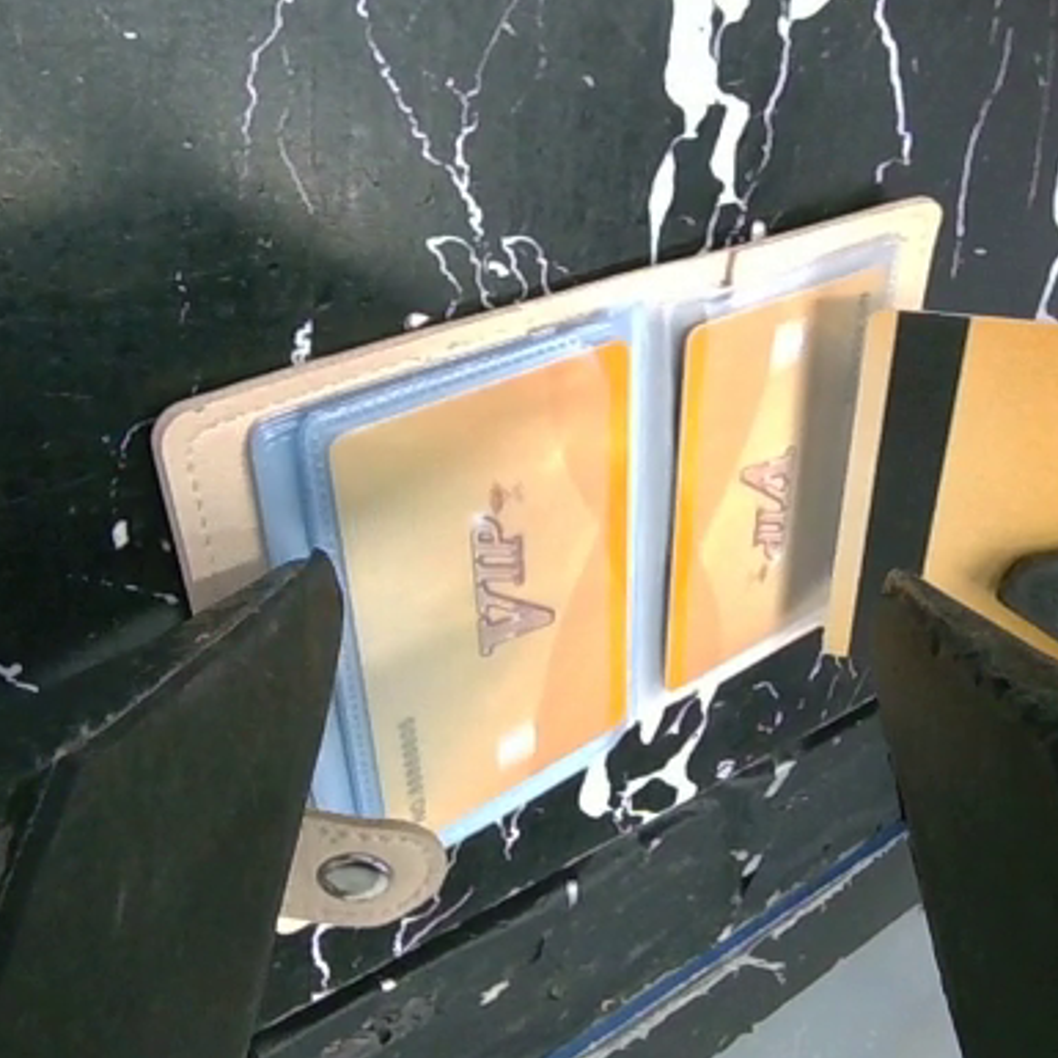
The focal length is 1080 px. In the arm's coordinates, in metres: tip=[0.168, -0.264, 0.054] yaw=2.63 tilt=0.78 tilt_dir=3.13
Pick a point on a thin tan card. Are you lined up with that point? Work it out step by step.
Thin tan card: at (482, 501)
Where the gripper would land if lowered straight down: (478, 501)
Error right in the picture ≈ 0.000 m
Error up in the picture ≈ 0.000 m
Picture right, in the arm's axes = (cos(yaw), sin(yaw)) = (cos(2.63), sin(2.63)) = (-0.872, 0.490)
Picture up, in the arm's axes = (-sin(yaw), cos(yaw)) = (-0.490, -0.872)
Move = error right × picture right + error up × picture up = 0.000 × (-0.872, 0.490) + 0.000 × (-0.490, -0.872) = (0.000, 0.000) m
Target = tip + move = (0.168, -0.264) + (0.000, 0.000) = (0.168, -0.264) m
Length of the move = √(0.000² + 0.000²) = 0.000 m
Lined up (within 0.02 m)? 0.000 < 0.02, so yes
